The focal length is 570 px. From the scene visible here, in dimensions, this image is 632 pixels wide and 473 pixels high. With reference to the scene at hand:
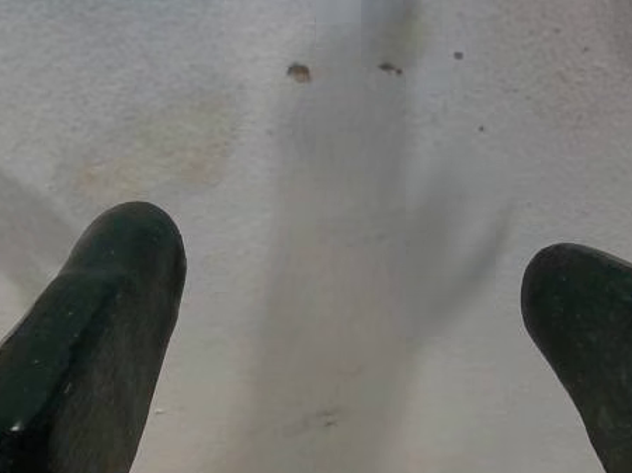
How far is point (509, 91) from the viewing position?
225 mm

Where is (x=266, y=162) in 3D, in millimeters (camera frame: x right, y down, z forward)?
(-20, -30, 223)

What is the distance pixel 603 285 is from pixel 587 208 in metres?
0.198

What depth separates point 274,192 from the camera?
23.0 cm

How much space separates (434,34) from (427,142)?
43mm

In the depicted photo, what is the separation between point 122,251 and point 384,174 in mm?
166

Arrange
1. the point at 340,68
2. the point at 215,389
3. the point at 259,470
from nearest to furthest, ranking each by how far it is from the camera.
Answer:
1. the point at 340,68
2. the point at 215,389
3. the point at 259,470

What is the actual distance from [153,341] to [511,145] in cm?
19.4

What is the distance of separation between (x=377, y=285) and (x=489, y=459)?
0.160m

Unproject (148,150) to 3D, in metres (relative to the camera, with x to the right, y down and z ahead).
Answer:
(-0.063, -0.032, 0.211)

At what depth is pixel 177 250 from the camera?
0.098 m

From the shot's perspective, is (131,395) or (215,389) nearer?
(131,395)

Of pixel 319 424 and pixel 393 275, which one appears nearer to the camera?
pixel 393 275

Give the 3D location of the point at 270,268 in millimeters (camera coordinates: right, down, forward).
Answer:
(-21, 14, 248)

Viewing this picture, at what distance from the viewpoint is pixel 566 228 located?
0.265m

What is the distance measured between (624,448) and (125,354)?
2.70 inches

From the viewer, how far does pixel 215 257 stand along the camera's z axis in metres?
0.240

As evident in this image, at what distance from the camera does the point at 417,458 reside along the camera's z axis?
333 millimetres

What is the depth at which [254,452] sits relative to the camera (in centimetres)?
30.5

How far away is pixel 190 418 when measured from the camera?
0.931ft

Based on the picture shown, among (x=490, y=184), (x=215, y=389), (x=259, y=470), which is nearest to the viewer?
(x=490, y=184)

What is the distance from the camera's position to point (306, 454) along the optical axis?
31.3 centimetres

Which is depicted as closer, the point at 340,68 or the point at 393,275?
the point at 340,68
